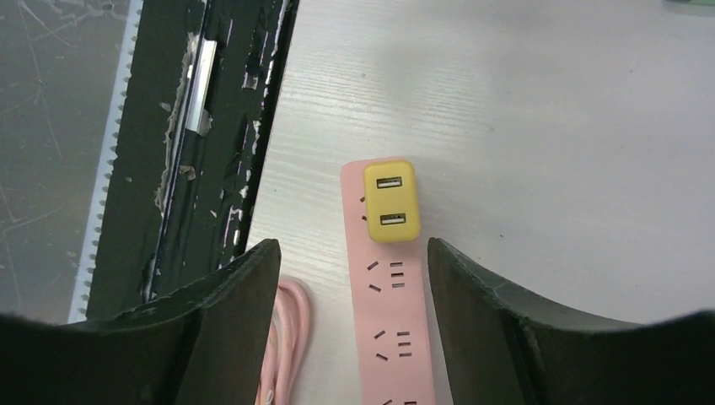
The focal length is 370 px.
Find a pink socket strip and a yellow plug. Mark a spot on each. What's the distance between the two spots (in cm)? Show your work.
Pink socket strip: pixel (385, 263), depth: about 22.1 cm
Yellow plug: pixel (388, 176), depth: about 17.8 cm
Gap across the image: about 4.9 cm
Depth gap = 22.1 - 17.8 = 4.3 cm
Distance = sqrt(gap across the image^2 + depth gap^2) = sqrt(4.9^2 + 4.3^2) = 6.5 cm
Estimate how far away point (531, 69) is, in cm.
23.7
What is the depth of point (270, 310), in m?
0.132
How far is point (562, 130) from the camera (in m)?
0.233
